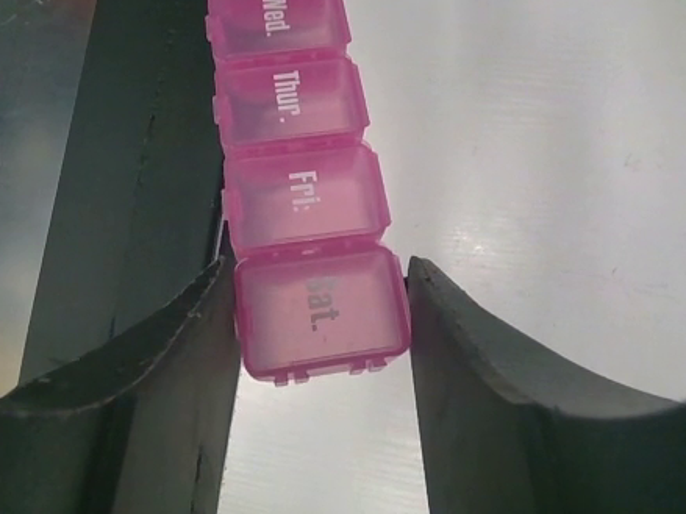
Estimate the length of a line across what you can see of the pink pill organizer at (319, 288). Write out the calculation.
Real span ~ 4.0 cm
Opposite edges: (215, 106), (360, 83)
Span in pixels = sqrt((360 - 215)**2 + (106 - 83)**2) = 147 px
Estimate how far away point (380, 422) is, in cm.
38.4
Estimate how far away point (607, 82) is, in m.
0.38
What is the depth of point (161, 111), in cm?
44.5
